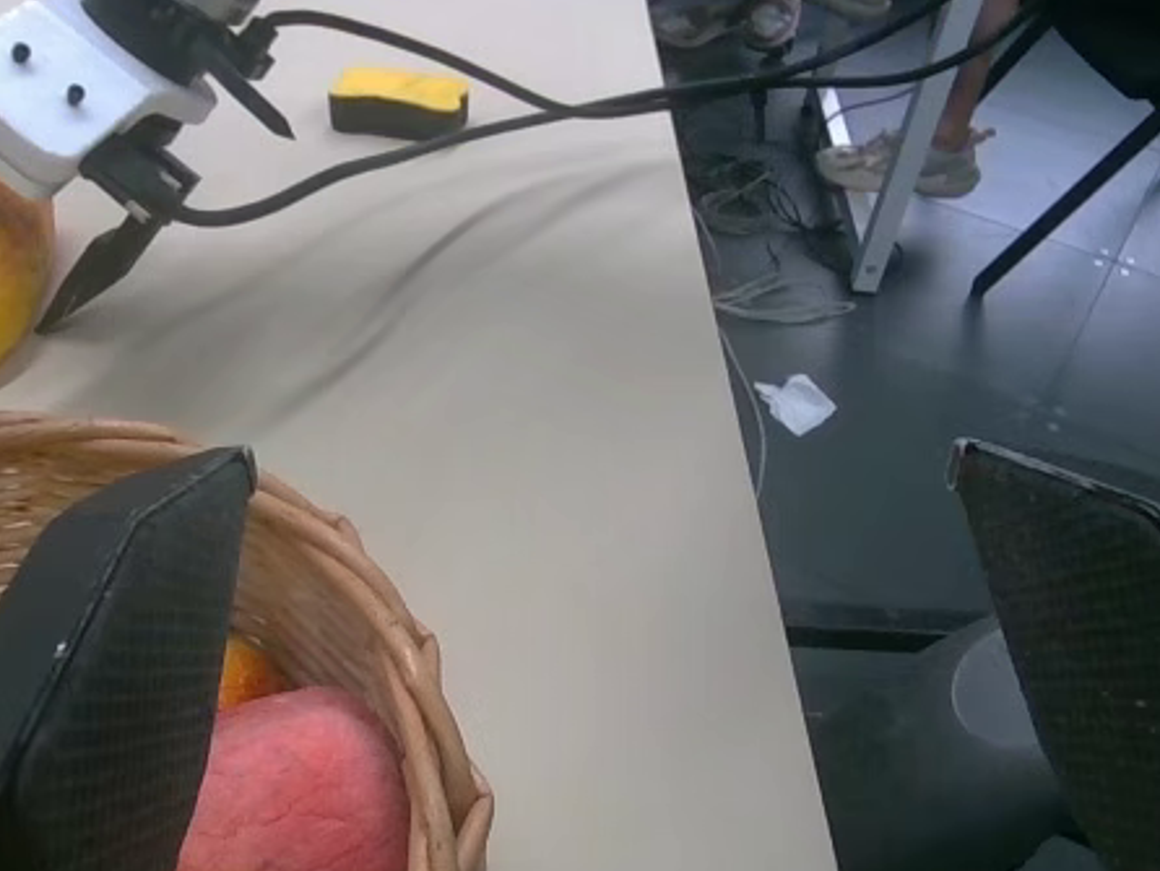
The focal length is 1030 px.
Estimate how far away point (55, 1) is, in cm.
33.0
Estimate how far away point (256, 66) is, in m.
0.373
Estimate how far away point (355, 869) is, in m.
0.186
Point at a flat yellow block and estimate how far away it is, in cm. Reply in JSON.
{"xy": [399, 102], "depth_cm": 49.6}
